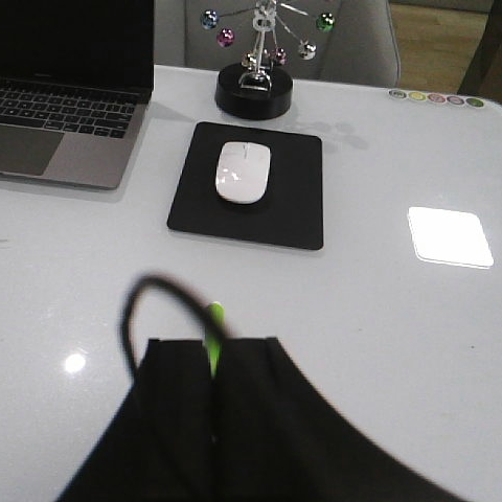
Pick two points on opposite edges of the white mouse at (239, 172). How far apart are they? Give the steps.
Actual size ~ 5.7 cm
Edge pixels: (217, 169), (268, 176)
Size in the image = sqrt((268 - 217)**2 + (176 - 169)**2) = 51 px
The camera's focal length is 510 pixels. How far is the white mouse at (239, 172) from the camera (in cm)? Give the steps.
Distance = focal length * actual size / size in the image = 510 * 5.7 / 51 = 57.0 cm
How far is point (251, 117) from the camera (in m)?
0.688
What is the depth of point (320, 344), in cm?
44.6
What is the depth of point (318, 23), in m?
0.645
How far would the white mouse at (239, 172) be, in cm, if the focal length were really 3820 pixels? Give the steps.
Distance = focal length * actual size / size in the image = 3820 * 5.7 / 51 = 426.9 cm
